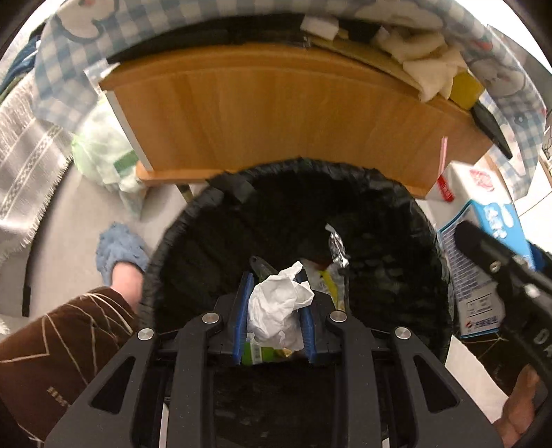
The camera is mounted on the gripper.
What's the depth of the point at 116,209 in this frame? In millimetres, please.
Roughly 438 millimetres from the viewpoint.
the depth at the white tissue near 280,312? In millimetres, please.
Maybe 90 millimetres.
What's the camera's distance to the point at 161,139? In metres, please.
Estimated at 0.239 metres.
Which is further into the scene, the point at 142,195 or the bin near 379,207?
It would be the point at 142,195.
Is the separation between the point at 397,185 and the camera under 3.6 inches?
no
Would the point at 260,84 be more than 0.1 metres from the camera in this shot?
yes
